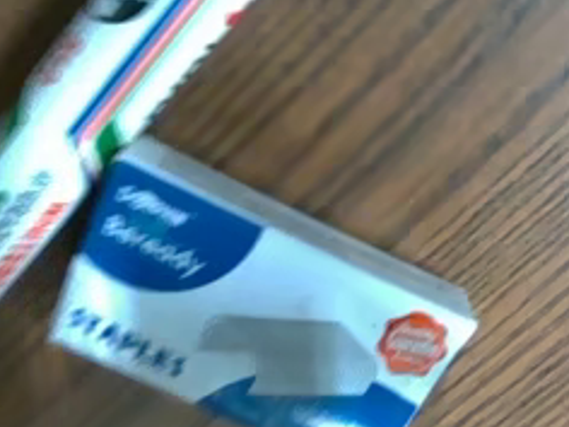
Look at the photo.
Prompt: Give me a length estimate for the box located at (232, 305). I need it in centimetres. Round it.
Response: Roughly 5 centimetres.

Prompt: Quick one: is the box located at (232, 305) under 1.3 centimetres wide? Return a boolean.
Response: False

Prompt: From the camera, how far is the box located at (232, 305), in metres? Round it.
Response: Around 0.10 metres.

